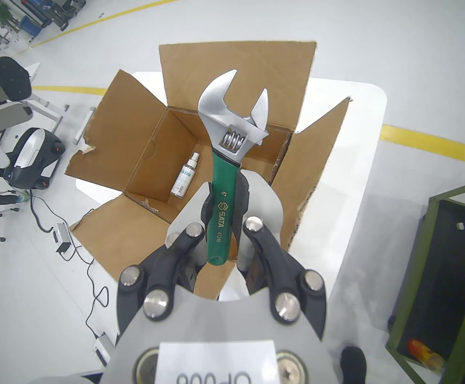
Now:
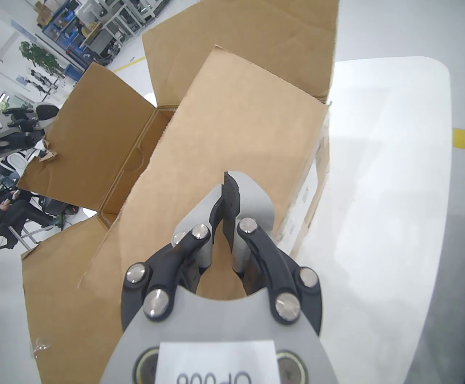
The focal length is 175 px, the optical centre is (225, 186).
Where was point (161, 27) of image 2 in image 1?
[178, 48]
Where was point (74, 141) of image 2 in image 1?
[107, 137]
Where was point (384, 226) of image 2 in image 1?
[324, 204]
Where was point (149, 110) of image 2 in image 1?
[161, 109]
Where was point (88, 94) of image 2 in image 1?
[116, 96]
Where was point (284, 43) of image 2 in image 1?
[275, 93]
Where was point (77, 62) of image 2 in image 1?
[35, 14]
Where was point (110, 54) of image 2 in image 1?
[74, 6]
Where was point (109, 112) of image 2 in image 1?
[131, 111]
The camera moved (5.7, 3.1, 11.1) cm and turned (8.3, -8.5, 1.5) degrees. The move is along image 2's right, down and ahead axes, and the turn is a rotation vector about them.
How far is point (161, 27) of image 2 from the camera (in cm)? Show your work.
In image 1: (178, 48)
Lens distortion: too large to triangulate
Estimated depth ≈ 25.3 cm
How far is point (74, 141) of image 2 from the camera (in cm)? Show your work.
In image 1: (107, 137)
Lens distortion: too large to triangulate
Estimated depth ≈ 26.7 cm
